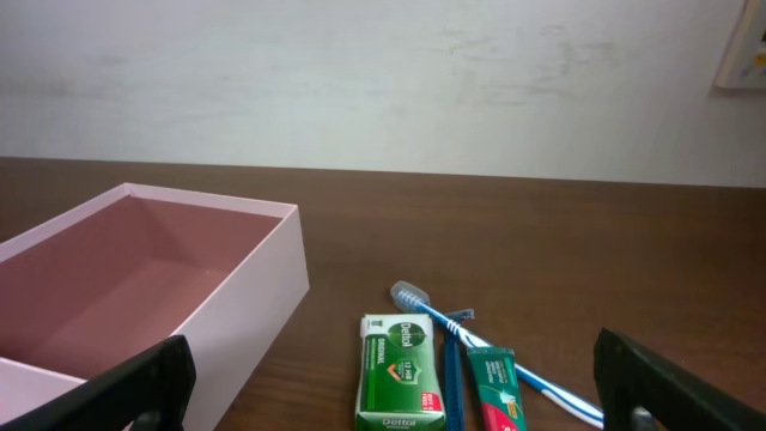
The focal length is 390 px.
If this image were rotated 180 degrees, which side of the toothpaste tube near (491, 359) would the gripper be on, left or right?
right
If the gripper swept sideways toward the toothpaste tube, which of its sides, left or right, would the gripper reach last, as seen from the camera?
right
